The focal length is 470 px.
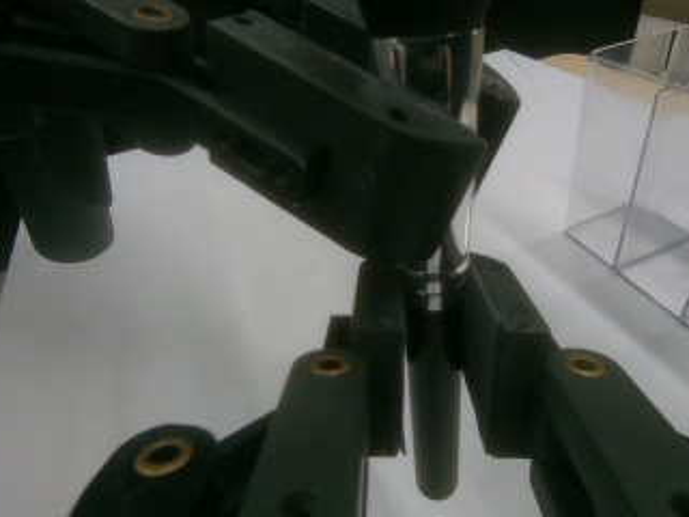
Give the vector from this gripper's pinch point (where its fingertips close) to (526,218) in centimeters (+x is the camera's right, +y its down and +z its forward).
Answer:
(9.3, -3.1, 16.9)

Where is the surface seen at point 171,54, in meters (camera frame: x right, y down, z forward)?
(-0.024, -0.028, 0.066)

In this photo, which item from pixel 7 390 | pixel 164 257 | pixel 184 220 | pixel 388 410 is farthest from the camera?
pixel 184 220

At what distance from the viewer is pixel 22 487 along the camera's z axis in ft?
0.650

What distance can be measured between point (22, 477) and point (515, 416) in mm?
214

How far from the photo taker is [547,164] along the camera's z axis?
32.4 centimetres

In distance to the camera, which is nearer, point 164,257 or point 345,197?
point 345,197

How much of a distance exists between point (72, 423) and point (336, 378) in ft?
0.671

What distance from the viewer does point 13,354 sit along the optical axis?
0.854ft

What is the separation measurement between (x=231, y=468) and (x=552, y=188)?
0.958 ft

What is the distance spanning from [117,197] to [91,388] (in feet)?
0.632

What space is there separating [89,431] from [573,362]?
0.216 meters

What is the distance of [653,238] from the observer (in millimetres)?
199

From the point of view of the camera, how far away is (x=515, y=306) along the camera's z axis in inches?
2.87

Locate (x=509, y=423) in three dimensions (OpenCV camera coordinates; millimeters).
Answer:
(27, 27, 73)

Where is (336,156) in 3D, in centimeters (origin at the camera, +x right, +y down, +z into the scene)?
(-0.1, -1.4, 6.5)

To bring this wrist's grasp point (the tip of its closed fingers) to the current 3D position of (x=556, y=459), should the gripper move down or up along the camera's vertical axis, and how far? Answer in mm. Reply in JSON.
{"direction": "down", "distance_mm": 22}

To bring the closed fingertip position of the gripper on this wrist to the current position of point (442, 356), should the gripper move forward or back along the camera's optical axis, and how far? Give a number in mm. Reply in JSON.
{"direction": "back", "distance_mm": 24}

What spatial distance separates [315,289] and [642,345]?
16.3 cm

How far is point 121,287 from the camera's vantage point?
29.1 cm

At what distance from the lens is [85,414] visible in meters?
0.221

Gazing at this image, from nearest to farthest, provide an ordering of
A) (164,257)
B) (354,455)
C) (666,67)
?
(354,455) → (666,67) → (164,257)

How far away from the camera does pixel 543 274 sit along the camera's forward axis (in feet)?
0.790

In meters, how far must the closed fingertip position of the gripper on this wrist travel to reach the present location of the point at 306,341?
0.132

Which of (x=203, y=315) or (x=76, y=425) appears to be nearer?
(x=76, y=425)

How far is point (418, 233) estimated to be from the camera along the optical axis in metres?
0.068
